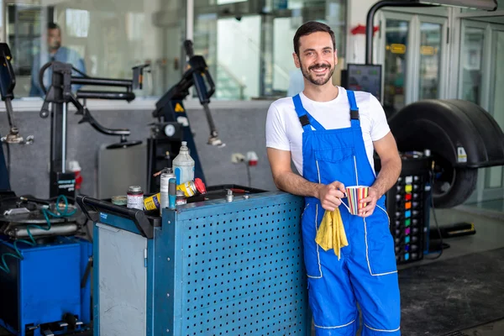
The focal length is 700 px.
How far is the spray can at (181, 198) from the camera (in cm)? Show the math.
Opposite edges: (180, 190), (180, 205)
Physical span ~ 5.5 cm
Apparent span = 205 - 190 = 15 px
Distance = focal length * physical span / apparent span = 700 * 5.5 / 15 = 256.7 cm
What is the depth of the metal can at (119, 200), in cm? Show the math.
Opposite edges: (111, 200), (127, 200)
Physical span ~ 6.4 cm
Apparent span = 127 - 111 = 16 px
Distance = focal length * physical span / apparent span = 700 * 6.4 / 16 = 280.0 cm
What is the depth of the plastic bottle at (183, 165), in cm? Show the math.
Opposite edges: (181, 141), (191, 180)
Physical span ~ 15.9 cm
Apparent span = sqrt((191 - 181)**2 + (180 - 141)**2) = 40 px
Distance = focal length * physical span / apparent span = 700 * 15.9 / 40 = 278.2 cm
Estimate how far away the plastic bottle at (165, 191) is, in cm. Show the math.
Opposite edges: (162, 170), (160, 215)
Physical span ~ 16.4 cm
Apparent span = sqrt((162 - 160)**2 + (215 - 170)**2) = 45 px
Distance = focal length * physical span / apparent span = 700 * 16.4 / 45 = 255.1 cm
